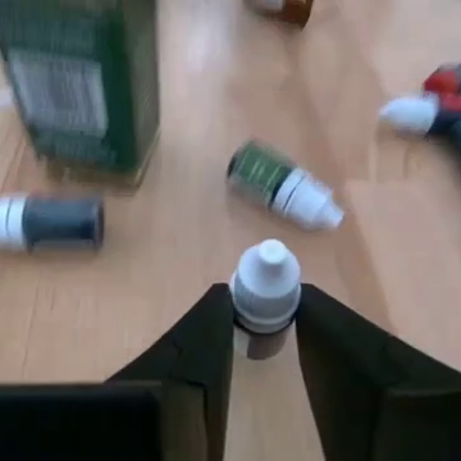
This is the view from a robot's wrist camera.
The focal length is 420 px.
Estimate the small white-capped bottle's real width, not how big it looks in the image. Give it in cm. 1.5
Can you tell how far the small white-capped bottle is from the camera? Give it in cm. 9.0
